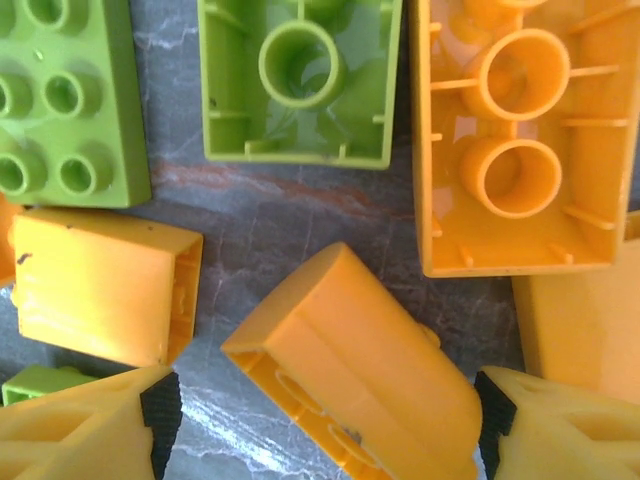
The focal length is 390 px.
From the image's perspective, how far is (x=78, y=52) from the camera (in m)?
0.079

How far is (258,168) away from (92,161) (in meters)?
0.035

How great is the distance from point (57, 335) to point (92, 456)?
4.5 centimetres

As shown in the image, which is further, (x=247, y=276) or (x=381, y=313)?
(x=247, y=276)

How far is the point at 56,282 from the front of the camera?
0.089 m

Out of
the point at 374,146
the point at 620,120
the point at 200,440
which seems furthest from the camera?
the point at 200,440

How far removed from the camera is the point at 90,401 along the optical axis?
72mm

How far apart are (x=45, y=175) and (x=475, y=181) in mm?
91

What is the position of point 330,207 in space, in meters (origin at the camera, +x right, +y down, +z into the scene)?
(0.001, -0.007, 0.091)

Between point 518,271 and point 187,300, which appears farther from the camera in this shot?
point 187,300

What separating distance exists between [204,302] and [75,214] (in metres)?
0.037

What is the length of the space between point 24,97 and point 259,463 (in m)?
0.113

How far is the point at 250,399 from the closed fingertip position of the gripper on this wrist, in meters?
0.029

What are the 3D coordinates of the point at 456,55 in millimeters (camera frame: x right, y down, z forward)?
(25, -34, 73)

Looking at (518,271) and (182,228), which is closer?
(518,271)

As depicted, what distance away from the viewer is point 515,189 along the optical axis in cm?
7.6

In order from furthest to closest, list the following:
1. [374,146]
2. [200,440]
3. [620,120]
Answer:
1. [200,440]
2. [374,146]
3. [620,120]

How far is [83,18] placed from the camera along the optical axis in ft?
0.250

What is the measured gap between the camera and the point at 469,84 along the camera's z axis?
0.064 m

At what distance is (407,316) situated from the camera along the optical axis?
76mm

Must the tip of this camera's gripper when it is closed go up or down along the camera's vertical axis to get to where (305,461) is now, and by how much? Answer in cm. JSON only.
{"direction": "down", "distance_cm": 3.1}

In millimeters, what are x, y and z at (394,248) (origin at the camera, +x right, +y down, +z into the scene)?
(16, 3, 92)

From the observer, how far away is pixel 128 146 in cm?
8.6

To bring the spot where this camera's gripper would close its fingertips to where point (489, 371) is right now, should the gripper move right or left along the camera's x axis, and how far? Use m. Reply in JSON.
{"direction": "right", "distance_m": 0.036}

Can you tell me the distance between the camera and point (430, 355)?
73mm

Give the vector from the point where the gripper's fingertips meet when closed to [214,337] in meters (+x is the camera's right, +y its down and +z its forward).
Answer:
(-0.030, -0.008, 0.012)
